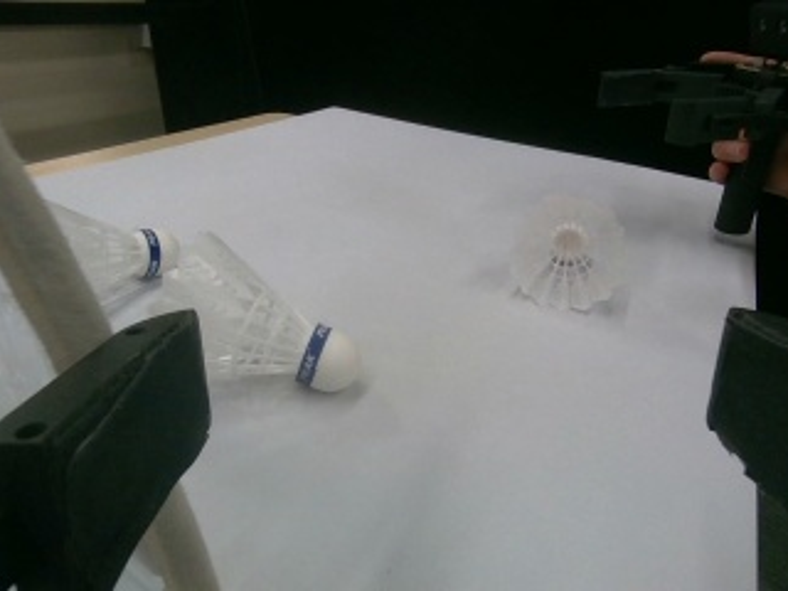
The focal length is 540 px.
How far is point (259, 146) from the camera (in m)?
0.53
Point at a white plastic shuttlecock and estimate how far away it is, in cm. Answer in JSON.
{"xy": [262, 341], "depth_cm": 21.8}
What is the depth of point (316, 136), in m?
0.57
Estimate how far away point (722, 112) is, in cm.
28.9
